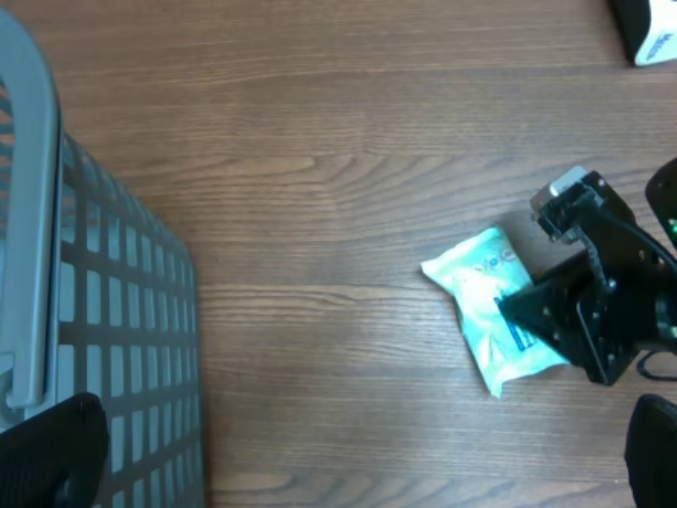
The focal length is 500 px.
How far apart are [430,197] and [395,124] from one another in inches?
3.16

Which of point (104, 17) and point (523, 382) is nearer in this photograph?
point (523, 382)

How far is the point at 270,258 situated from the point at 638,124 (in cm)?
36.5

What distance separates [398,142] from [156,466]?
331 mm

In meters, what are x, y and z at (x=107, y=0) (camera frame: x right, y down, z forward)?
(-0.247, -0.271, 0.533)

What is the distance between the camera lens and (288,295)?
1.485ft

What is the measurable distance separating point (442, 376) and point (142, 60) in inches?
17.00

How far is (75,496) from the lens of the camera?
0.287 ft

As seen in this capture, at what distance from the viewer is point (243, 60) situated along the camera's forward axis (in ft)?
1.647

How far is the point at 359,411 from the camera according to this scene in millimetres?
428

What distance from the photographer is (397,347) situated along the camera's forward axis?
0.434 meters

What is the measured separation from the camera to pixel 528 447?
0.407 metres

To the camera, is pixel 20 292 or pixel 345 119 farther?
pixel 345 119

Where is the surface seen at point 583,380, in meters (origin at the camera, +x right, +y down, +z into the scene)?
(0.208, 0.108, 0.412)

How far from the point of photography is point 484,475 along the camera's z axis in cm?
40.7

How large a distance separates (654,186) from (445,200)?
8.54 inches

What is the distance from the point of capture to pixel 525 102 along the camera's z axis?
462 mm

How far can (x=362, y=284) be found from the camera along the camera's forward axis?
447 millimetres

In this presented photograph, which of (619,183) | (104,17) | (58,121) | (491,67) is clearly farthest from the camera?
(104,17)

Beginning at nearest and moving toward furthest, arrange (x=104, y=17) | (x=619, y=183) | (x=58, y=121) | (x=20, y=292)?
1. (x=20, y=292)
2. (x=58, y=121)
3. (x=619, y=183)
4. (x=104, y=17)

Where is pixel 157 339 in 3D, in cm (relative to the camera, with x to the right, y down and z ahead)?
(-11.7, 5.5, 32.7)

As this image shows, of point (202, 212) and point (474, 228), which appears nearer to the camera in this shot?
point (474, 228)

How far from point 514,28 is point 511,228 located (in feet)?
0.669
